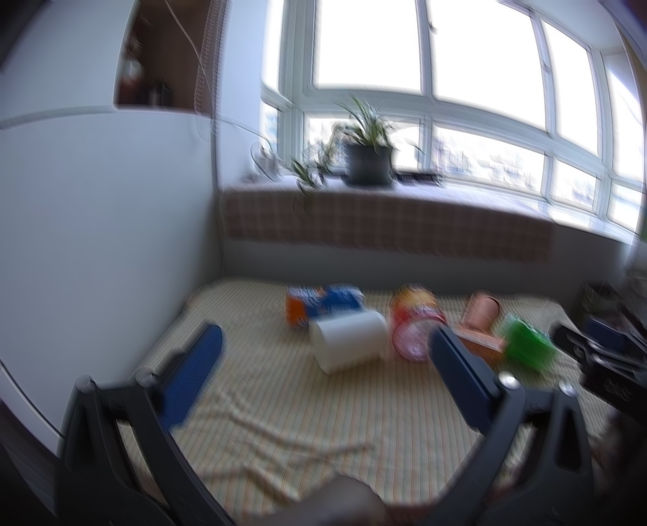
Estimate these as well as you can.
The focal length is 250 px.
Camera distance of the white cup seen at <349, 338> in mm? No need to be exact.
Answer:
304 millimetres
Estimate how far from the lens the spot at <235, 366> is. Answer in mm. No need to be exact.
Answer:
319 millimetres
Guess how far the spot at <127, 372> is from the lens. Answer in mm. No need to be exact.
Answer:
305 millimetres
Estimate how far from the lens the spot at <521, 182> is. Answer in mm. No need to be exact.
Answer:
1135 millimetres
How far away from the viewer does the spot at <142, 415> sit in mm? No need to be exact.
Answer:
46 millimetres
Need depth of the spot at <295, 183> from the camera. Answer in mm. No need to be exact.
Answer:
648 millimetres
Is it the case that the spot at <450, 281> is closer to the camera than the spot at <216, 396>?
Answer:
no
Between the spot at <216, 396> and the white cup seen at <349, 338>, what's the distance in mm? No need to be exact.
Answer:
192 millimetres
